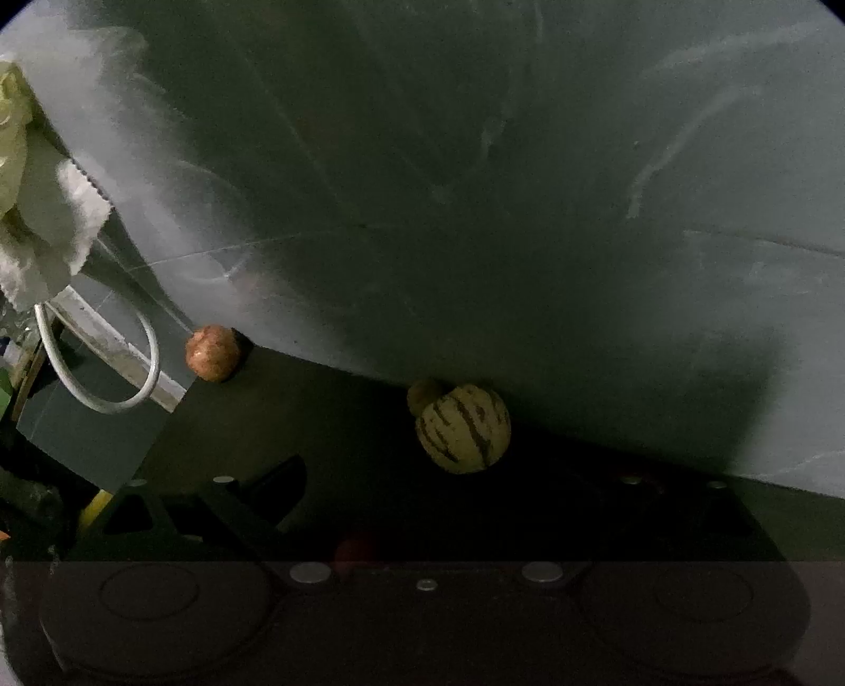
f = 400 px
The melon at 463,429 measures 1.9 inches across.
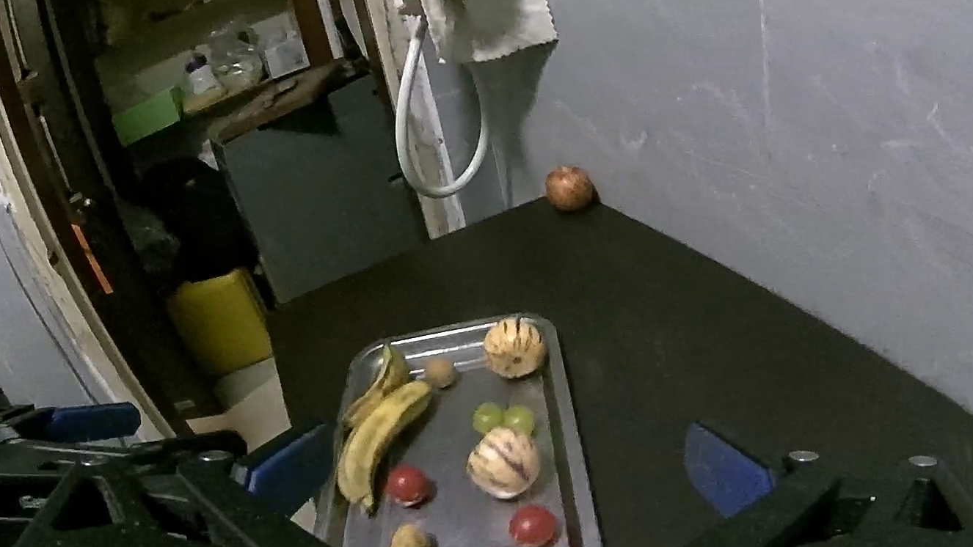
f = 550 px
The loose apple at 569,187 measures 2.4 inches across.
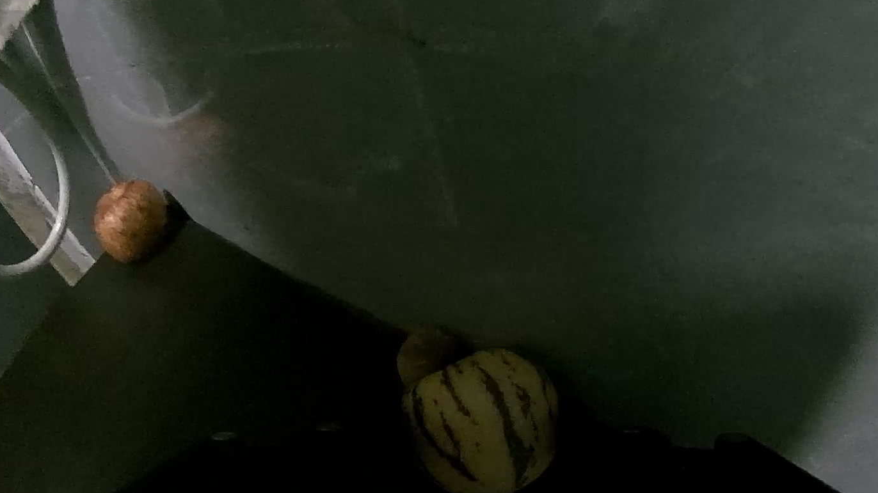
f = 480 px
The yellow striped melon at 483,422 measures 1.7 inches across.
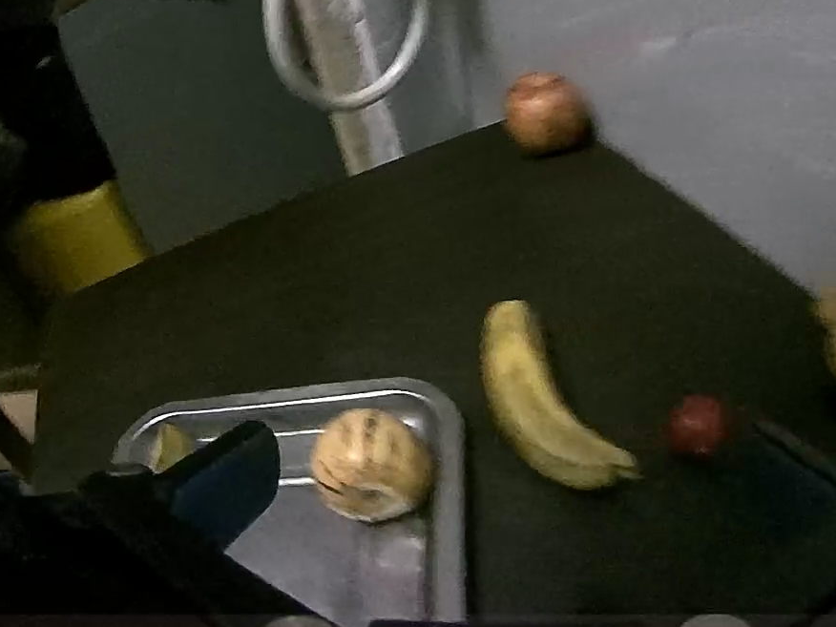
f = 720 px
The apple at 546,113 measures 2.6 inches across.
